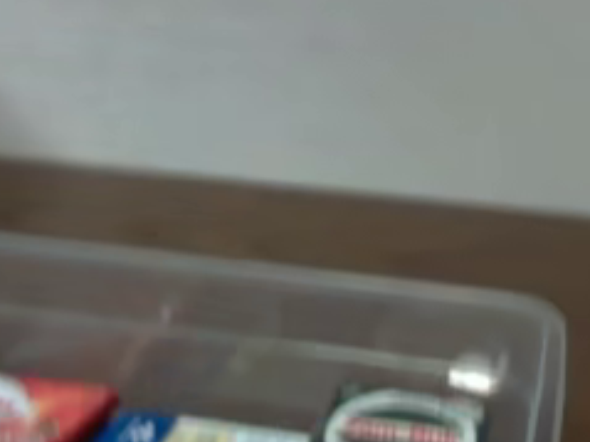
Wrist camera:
Input: Guess how far pixel column 45, row 253 is from the lens. Use m. Round it.
Output: 0.37 m
Input: I'd like to know how much farther pixel column 420, row 139 is than pixel column 297, row 329 from where the camera is. Use m. Round it.
Output: 0.28 m
Input: What is the depth value of pixel column 509, row 339? Use m. Round it.
Output: 0.30 m
Input: What depth does the camera see pixel column 141, row 418 at? Use m. Round it.
Output: 0.35 m
Input: Need depth of pixel column 349, row 92 from the camera. Use m. Round it.
Output: 0.62 m
